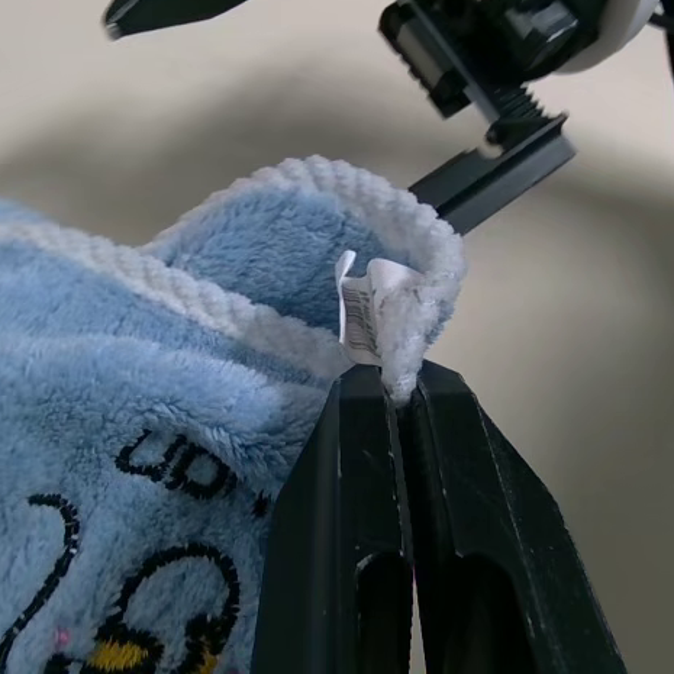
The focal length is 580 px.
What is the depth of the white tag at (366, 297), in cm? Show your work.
Real size: about 1.6 cm
Endpoints: (344, 345), (385, 260)
Size in pixels = sqrt((385 - 344)^2 + (345 - 260)^2) = 94 px
Depth = focal length * real size / size in pixels = 580 * 1.6 / 94 = 9.9 cm
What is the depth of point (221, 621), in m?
0.090
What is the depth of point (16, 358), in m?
0.098
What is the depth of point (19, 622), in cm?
8.4
